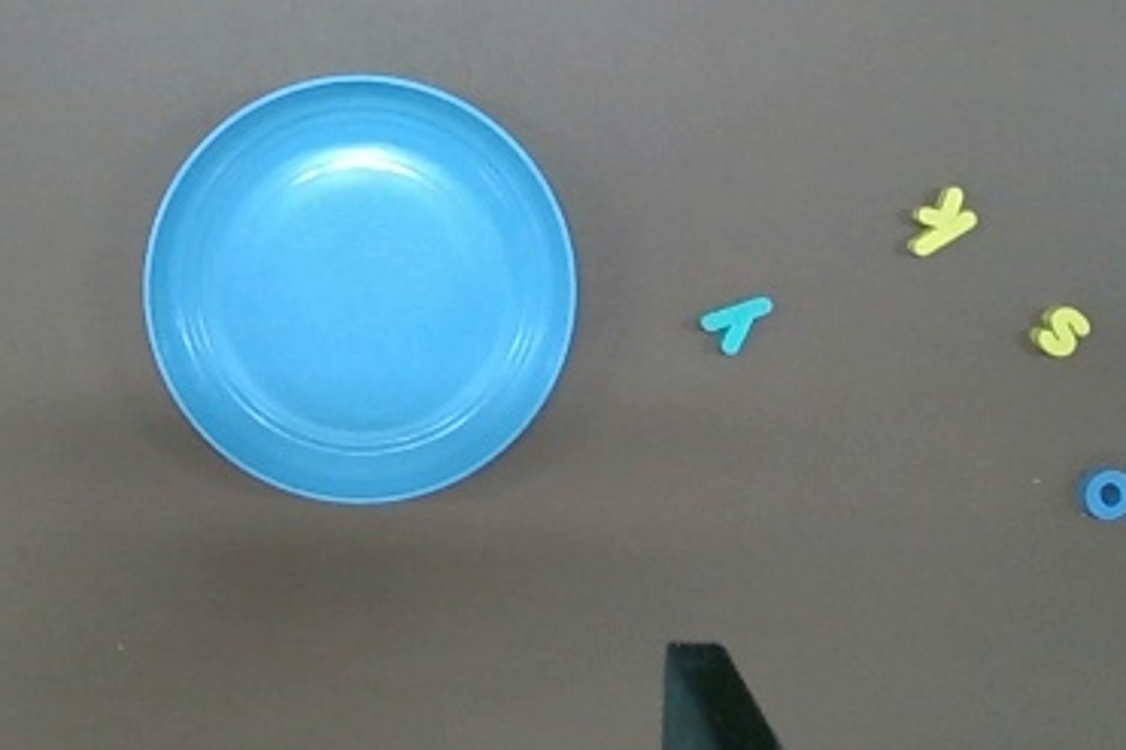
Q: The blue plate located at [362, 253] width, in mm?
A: Something like 196 mm.
